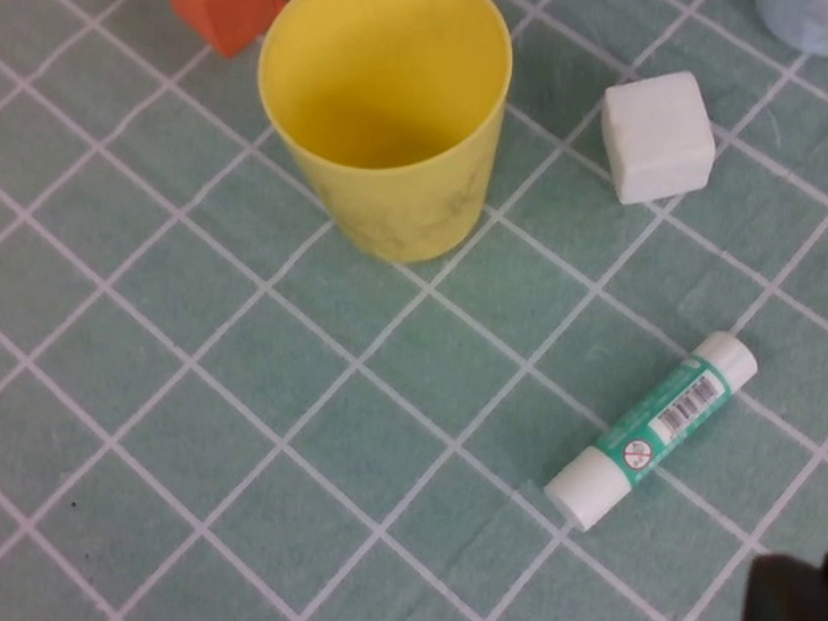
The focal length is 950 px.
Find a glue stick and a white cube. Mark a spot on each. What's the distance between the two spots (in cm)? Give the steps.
Glue stick: at (599, 477), depth ≈ 31.4 cm
White cube: at (654, 125), depth ≈ 34.8 cm
Offset in the image plane ≈ 12.7 cm
Depth offset = 34.8 - 31.4 = 3.4 cm
Total distance = √(offset in the image plane² + depth offset²) = √(12.7² + 3.4²) = 13.1 cm
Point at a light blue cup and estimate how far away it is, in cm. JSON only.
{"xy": [827, 11], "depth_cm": 35.6}
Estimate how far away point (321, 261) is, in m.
0.370
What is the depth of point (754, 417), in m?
0.338
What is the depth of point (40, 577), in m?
0.336
